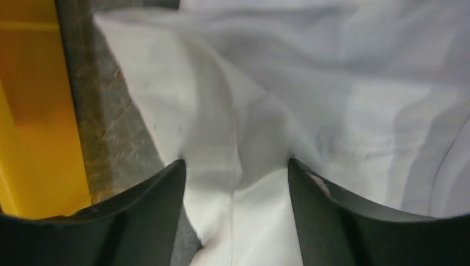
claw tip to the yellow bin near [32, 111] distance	5 in
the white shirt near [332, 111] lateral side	Right
